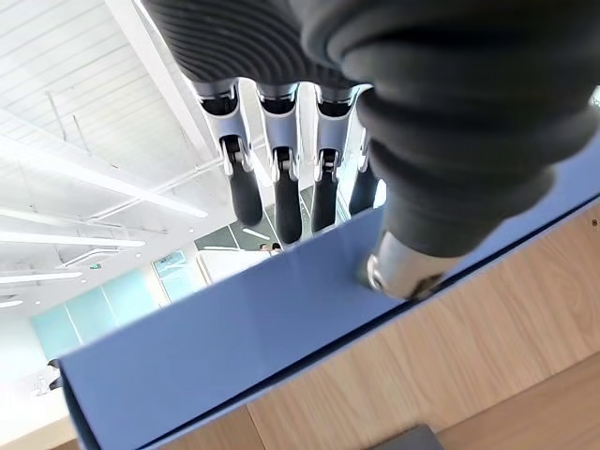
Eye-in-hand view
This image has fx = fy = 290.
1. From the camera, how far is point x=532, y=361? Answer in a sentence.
From where the picture was taken, point x=532, y=361 is about 421 millimeters away.
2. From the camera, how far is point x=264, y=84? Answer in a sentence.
From where the picture was taken, point x=264, y=84 is about 88 millimeters away.
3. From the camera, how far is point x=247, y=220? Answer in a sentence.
From where the picture was taken, point x=247, y=220 is about 145 millimeters away.
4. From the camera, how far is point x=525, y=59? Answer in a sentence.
From where the picture was taken, point x=525, y=59 is about 36 millimeters away.
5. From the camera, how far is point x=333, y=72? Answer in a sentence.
From where the picture was taken, point x=333, y=72 is about 77 millimeters away.
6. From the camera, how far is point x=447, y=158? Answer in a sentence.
From where the picture was taken, point x=447, y=158 is about 46 millimeters away.
